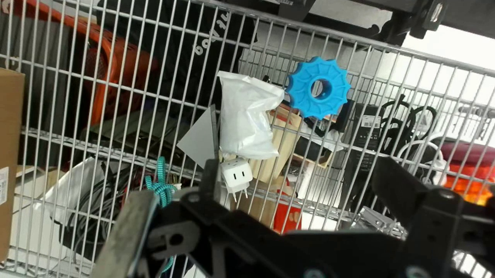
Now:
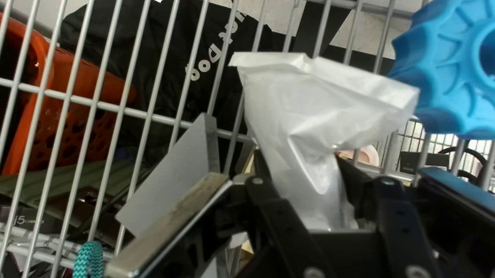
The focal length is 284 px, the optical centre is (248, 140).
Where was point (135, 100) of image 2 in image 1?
[157, 68]
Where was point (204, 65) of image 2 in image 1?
[206, 43]
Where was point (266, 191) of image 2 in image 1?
on the gripper
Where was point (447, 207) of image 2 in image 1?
on the gripper
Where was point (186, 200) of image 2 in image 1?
on the gripper
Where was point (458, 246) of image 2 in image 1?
on the gripper
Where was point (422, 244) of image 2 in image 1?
on the gripper
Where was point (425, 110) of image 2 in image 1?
[294, 107]
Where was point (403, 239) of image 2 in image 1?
on the gripper
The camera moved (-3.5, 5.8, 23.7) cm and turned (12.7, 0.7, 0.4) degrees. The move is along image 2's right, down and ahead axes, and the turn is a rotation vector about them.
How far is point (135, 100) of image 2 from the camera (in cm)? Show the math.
Same point in image 1: (157, 68)
Lens distortion: small
Without the rotation = (157, 68) rotated by (-12.7, -0.7, -0.4) degrees = (156, 133)
Parallax in y = 133 - 100 = 33 px
Pixels from centre = 133 - 140 = -7 px
Depth = (focal length * move down - pixels from centre * move ahead) / parallax = (284 * 5.8 - (-7) * 23.7) / 33 = (1647.2 - (-165.9)) / 33 = 1813.1 / 33 = 54.9 cm
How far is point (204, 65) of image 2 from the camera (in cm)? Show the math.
Same point in image 1: (206, 43)
Lens distortion: small
Without the rotation = (206, 43) rotated by (-12.7, -0.7, -0.4) degrees = (204, 110)
Parallax in y = 110 - 65 = 45 px
Pixels from centre = 110 - 140 = -30 px
Depth = (focal length * move down - pixels from centre * move ahead) / parallax = (284 * 5.8 - (-30) * 23.7) / 45 = (1647.2 - (-711)) / 45 = 2358.2 / 45 = 52.4 cm
